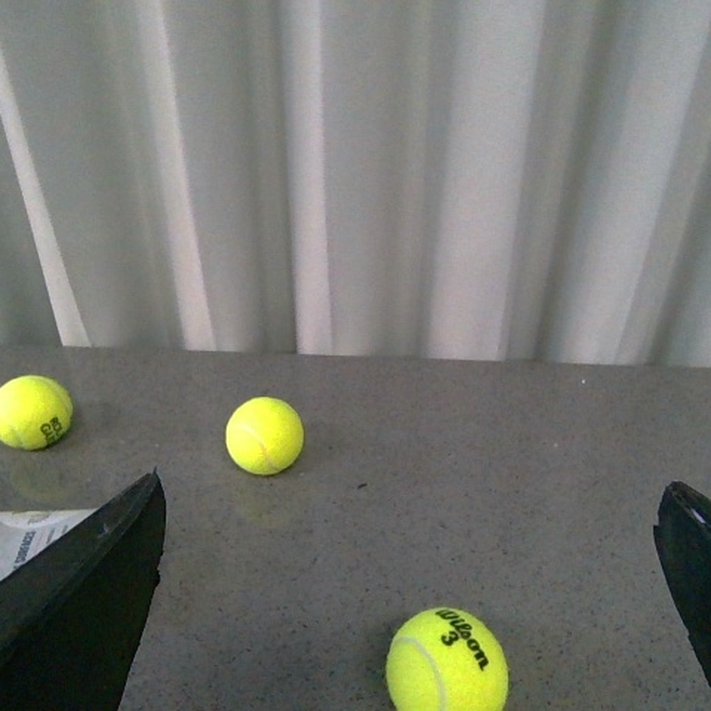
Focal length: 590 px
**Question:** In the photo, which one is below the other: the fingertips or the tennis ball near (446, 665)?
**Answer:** The tennis ball near (446, 665)

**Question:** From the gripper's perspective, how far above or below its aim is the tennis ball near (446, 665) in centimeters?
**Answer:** 22.6 cm down

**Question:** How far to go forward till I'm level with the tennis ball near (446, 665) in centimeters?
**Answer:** 11.4 cm

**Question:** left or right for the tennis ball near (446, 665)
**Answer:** Right

